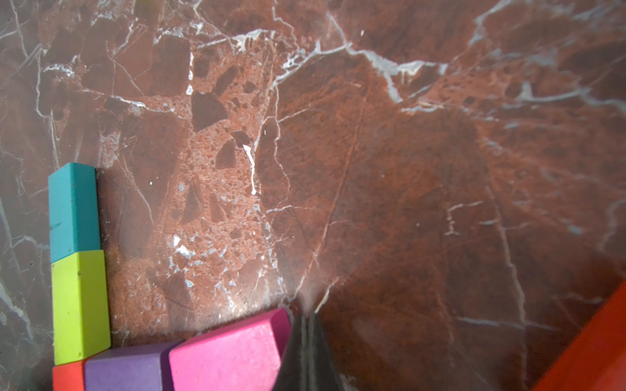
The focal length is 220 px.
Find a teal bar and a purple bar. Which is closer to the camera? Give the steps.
Teal bar: at (75, 228), depth: about 14.5 cm
Purple bar: at (133, 368), depth: about 11.4 cm
Compare the depths: 11.4 < 14.5
Closer: purple bar
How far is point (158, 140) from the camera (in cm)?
14.7
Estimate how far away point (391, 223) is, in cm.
9.3
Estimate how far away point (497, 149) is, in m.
0.083
